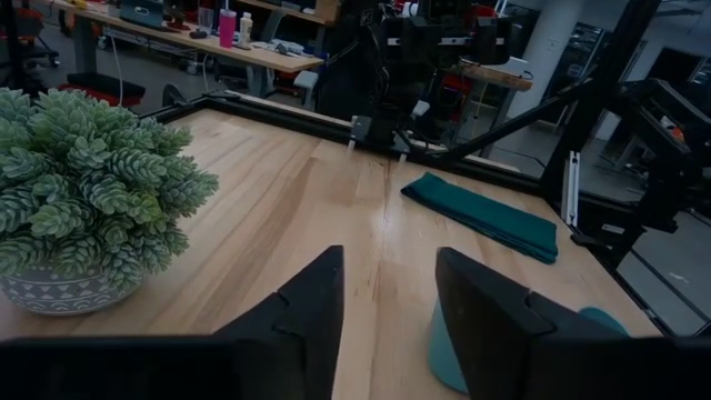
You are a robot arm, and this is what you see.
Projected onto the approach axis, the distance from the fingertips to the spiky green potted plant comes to 4 inches.
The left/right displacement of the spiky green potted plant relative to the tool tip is 6 inches left.
